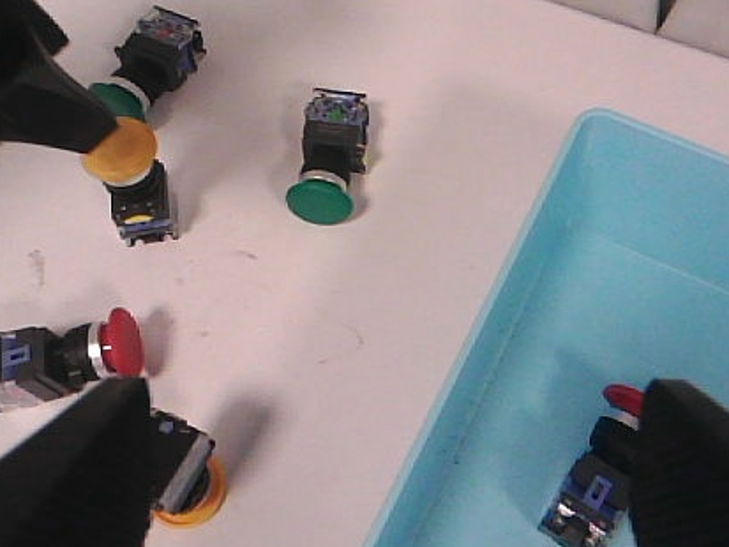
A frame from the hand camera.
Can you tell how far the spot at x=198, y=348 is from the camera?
The spot at x=198, y=348 sits 19.0 inches from the camera.
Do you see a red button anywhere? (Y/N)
Y
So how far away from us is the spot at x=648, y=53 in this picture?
The camera sees the spot at x=648, y=53 at a depth of 22.1 inches.
